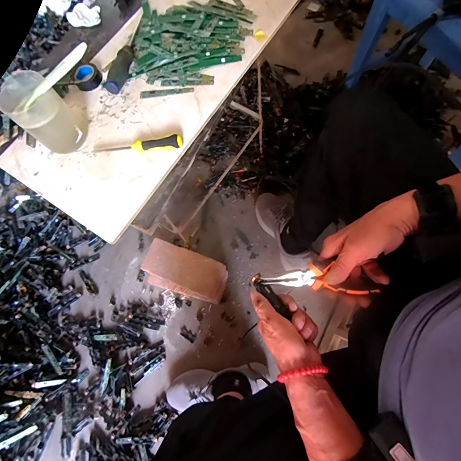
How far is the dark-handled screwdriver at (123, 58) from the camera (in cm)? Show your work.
Edges: (141, 12), (112, 94)
True span parallel to the image plane ≈ 16.7 cm
Span in pixels = √((141 − 112)² + (94 − 12)²) = 87 px
Focal length ≈ 280 px
Depth = focal length × true span / span in pixels = 280 × 16.7 / 87 = 53.7 cm
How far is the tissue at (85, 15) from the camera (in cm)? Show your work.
Edges: (65, 15), (100, 15)
True span parallel to the image plane ≈ 7.6 cm
Span in pixels = 100 − 65 = 35 px
Depth = focal length × true span / span in pixels = 280 × 7.6 / 35 = 60.8 cm
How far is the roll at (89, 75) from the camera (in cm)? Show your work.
Edges: (72, 77), (102, 77)
True span parallel to the image plane ≈ 5.7 cm
Span in pixels = 102 − 72 = 30 px
Depth = focal length × true span / span in pixels = 280 × 5.7 / 30 = 53.2 cm
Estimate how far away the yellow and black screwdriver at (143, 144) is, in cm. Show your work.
Edges: (93, 150), (182, 140)
True span parallel to the image plane ≈ 14.9 cm
Span in pixels = √((182 − 93)² + (150 − 140)²) = 90 px
Depth = focal length × true span / span in pixels = 280 × 14.9 / 90 = 46.4 cm
